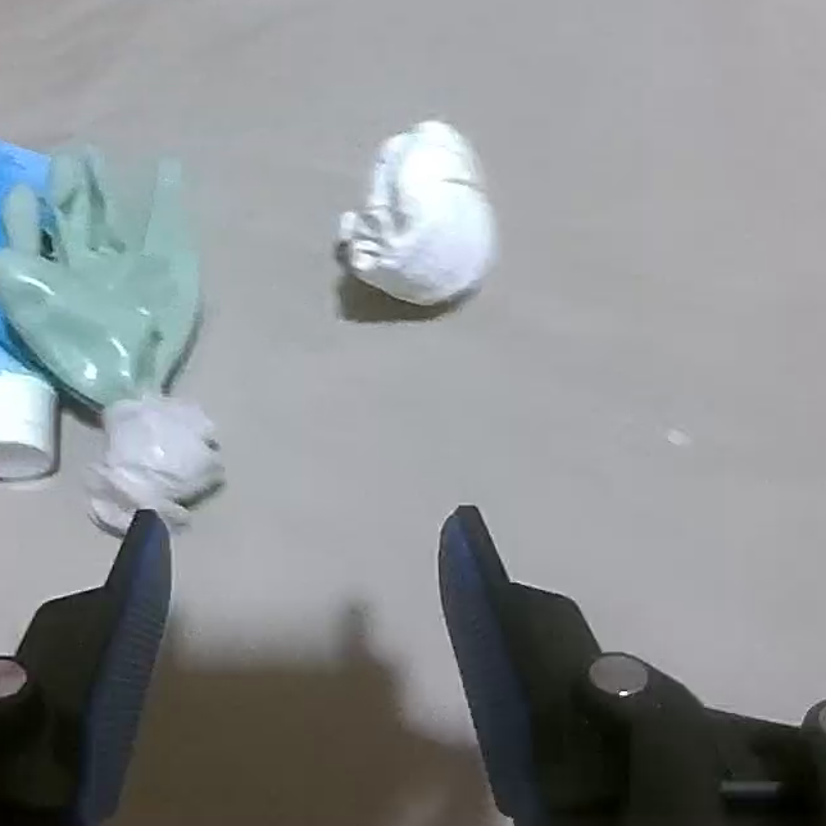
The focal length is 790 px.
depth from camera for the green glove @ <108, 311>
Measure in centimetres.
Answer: 22
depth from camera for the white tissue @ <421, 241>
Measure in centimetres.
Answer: 22
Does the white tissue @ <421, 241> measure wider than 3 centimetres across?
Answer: Yep
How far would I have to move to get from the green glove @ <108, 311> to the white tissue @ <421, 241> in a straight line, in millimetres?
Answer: 91
